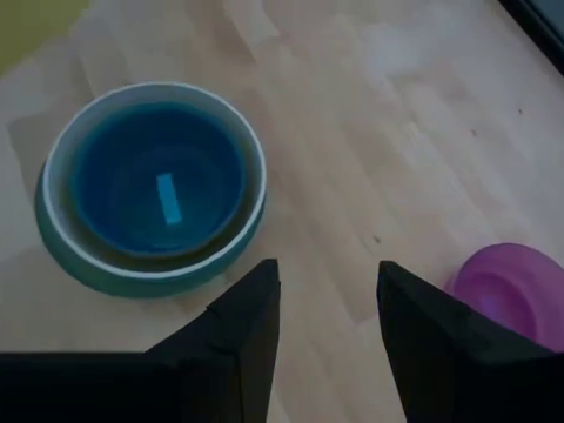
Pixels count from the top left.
What depth would a depth sensor at the camera report for point 7,54? [centimeters] Roughly is fine. -> 41
What is the depth value of the blue bowl near 159,178? [centimeters] Roughly is fine. -> 31
Say whether the white bowl near 249,153 is located less than 50 cm from the camera that shot this. -> Yes
Which is nearer to us in this shot, point 119,272 or point 128,197? -> point 119,272
The blue bowl near 159,178 to the white bowl near 249,153, how far? [centimeters] Roughly is fine. -> 8
From this vantage point, how far off is point 507,320? [centimeters] Roughly is fine. -> 35
